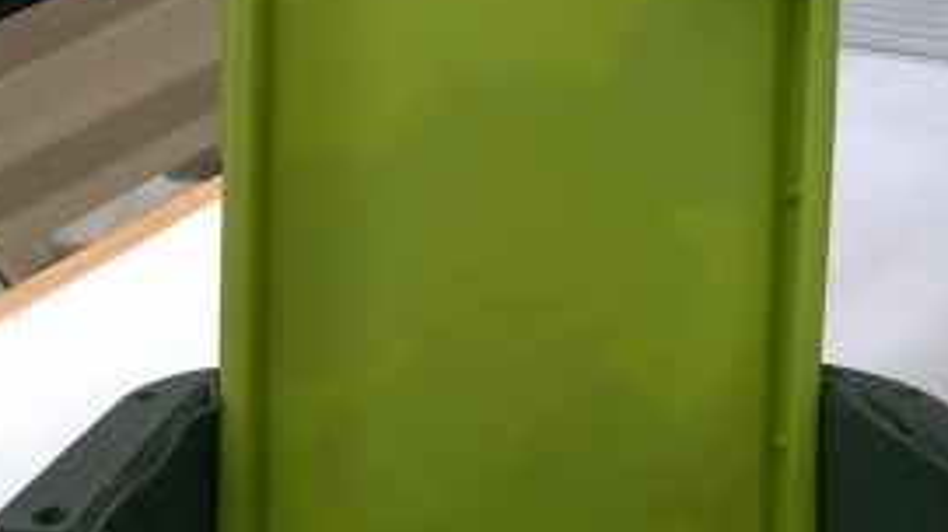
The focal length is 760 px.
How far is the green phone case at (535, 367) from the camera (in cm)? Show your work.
Actual size ≈ 7.0 cm
Endpoints: (227, 362), (818, 372)
Size in pixels = √((818 - 227)² + (372 - 362)²) = 591 px
Distance = focal length × actual size / size in pixels = 760 × 7.0 / 591 = 9.0 cm
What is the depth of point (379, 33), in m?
0.096
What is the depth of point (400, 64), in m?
0.096
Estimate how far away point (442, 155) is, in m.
0.096
